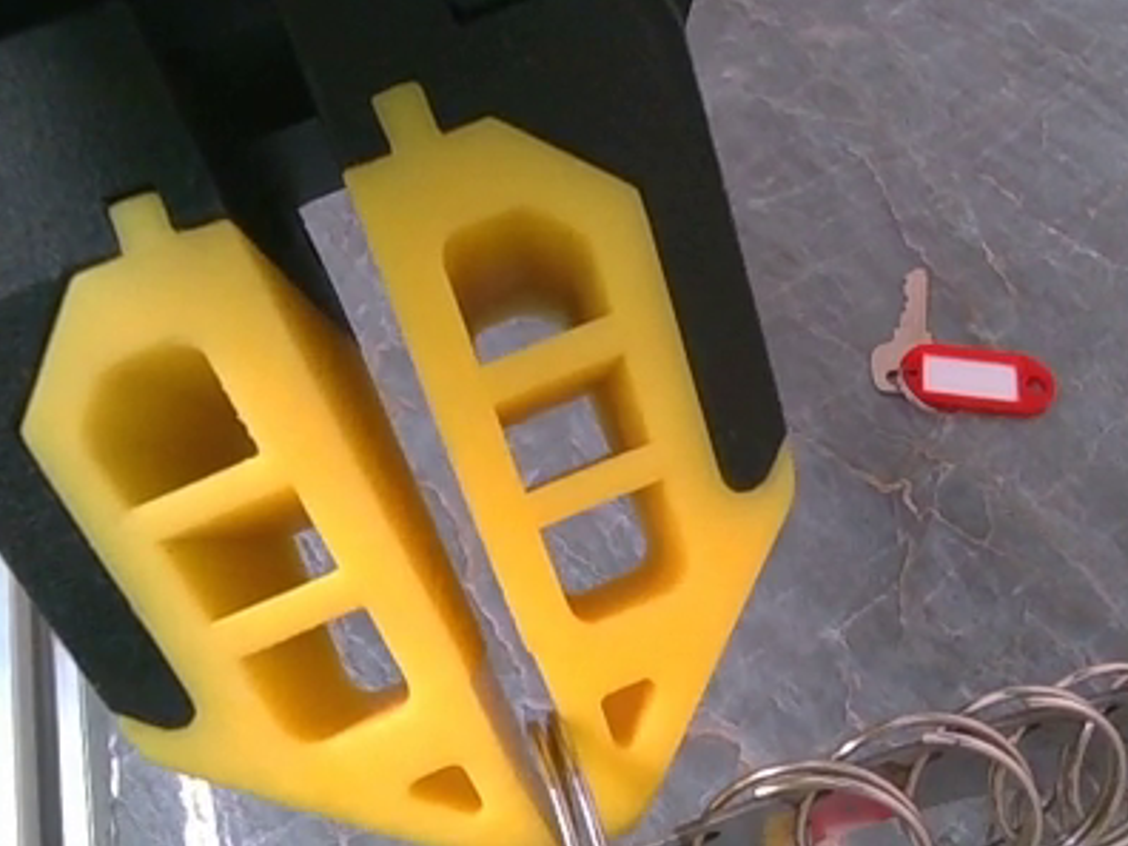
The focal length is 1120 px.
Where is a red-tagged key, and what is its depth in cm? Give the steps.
Location: (944, 374)
Endpoints: (900, 372), (1056, 388)
Size in the image = sqrt((1056 - 900)^2 + (388 - 372)^2) = 157 px
True size: about 4.9 cm
Distance from the camera = focal length * true size / size in the image = 1120 * 4.9 / 157 = 35.0 cm
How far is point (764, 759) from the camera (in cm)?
29.7
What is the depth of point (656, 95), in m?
0.083
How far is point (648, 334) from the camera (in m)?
0.088
